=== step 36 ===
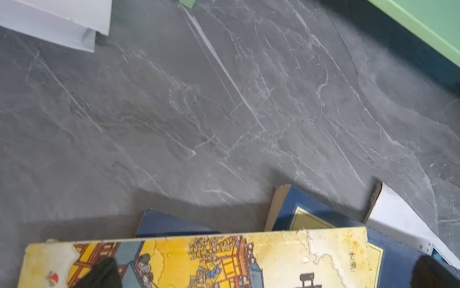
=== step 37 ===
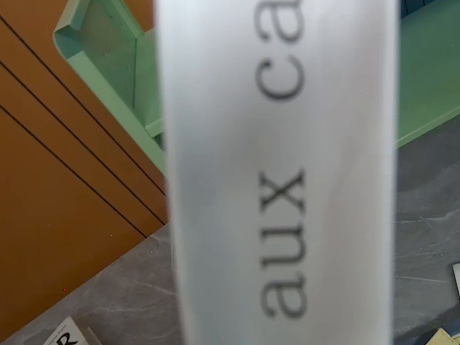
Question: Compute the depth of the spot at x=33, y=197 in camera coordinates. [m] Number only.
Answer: 0.597

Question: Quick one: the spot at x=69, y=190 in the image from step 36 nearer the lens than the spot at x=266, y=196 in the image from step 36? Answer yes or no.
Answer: yes

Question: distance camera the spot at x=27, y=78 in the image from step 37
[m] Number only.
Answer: 0.511

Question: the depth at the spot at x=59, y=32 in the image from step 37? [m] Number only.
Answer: 0.276

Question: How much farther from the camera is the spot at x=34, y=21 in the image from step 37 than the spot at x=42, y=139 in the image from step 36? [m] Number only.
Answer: 0.266

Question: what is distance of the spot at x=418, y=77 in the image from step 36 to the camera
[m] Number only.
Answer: 0.403

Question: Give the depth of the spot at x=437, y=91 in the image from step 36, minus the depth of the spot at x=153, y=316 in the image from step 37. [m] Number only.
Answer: -0.147

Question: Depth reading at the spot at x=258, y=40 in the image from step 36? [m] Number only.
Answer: 0.304

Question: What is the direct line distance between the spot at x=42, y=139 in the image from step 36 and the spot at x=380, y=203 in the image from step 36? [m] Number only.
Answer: 0.291

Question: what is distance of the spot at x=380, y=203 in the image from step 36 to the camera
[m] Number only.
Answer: 0.297

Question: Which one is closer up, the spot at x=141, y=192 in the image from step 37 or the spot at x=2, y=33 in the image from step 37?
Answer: spot at x=2, y=33 in the image from step 37

